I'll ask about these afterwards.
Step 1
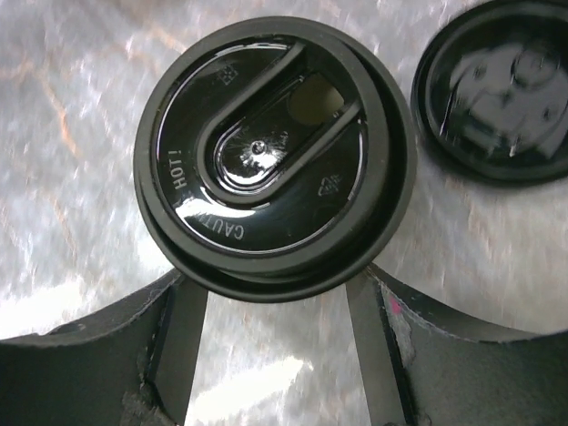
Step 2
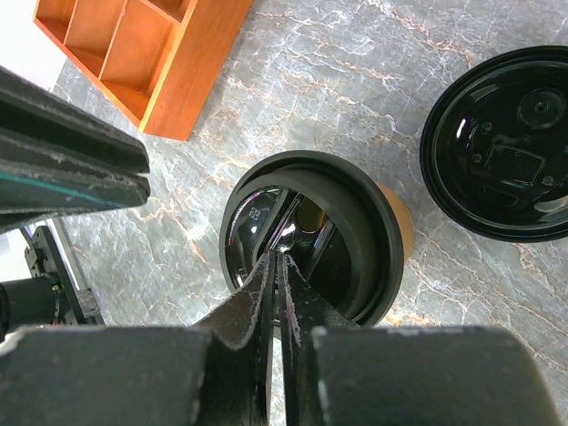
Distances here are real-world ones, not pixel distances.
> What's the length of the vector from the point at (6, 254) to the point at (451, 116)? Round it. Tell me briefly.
I'd say 67cm.
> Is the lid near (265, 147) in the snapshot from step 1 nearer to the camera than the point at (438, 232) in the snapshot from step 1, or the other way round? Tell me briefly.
the lid near (265, 147) in the snapshot from step 1
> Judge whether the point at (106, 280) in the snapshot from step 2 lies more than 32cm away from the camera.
Yes
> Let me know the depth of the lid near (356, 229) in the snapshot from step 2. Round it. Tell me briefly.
I'd say 13cm.
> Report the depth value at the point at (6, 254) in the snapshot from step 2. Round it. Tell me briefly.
Roughly 56cm from the viewpoint.
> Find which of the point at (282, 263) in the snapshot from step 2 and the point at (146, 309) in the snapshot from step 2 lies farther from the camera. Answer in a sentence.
The farther one is the point at (146, 309) in the snapshot from step 2.
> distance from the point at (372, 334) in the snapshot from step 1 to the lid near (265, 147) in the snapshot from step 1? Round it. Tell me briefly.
Estimated: 6cm.
